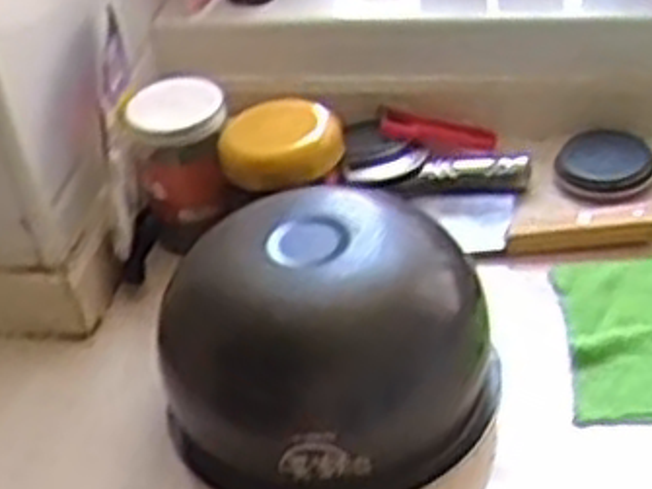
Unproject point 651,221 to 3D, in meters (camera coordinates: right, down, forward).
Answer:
(0.246, -0.018, 0.917)

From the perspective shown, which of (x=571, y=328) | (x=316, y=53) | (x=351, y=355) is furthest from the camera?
(x=316, y=53)

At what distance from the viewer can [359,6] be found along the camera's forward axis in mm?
1168

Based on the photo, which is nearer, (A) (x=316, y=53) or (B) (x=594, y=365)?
(B) (x=594, y=365)

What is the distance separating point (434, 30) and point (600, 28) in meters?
0.14

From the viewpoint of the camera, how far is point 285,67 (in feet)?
3.54

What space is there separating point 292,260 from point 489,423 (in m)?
0.18

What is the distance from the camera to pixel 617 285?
88.5 cm

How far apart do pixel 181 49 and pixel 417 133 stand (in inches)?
8.78

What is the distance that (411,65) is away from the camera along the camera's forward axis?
3.428 feet

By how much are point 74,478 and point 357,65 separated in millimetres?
430

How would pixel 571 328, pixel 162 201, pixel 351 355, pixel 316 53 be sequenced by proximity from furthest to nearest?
pixel 316 53
pixel 162 201
pixel 571 328
pixel 351 355

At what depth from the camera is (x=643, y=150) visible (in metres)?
1.00

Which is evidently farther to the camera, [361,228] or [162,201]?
[162,201]

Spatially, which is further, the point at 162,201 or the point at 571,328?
the point at 162,201

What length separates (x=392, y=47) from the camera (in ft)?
3.42

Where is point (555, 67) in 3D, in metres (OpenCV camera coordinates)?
(0.190, -0.147, 1.011)

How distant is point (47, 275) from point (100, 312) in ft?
0.16

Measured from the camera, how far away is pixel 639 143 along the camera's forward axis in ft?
3.35

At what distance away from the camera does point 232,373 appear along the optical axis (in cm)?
76.0

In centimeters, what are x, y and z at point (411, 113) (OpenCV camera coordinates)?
(7.5, -11.4, 107.4)

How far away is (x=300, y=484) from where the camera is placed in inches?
29.69

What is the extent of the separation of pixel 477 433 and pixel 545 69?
0.35 m
